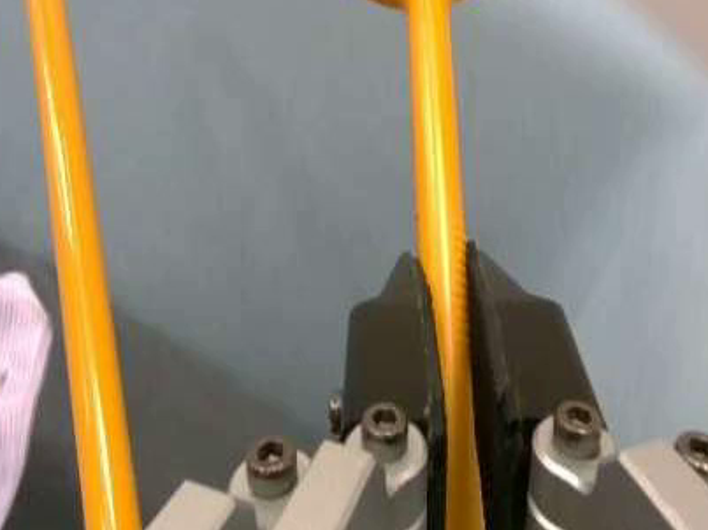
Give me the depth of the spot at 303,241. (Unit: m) I'd estimate 0.514 m.
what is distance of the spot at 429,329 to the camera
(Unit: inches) Around 4.2 in.
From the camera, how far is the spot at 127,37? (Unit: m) The depth is 0.509 m.
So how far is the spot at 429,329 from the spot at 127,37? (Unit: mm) I get 479 mm.
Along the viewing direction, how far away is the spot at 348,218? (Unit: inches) Somewhere near 19.6 in.
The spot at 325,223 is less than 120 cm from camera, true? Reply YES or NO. YES
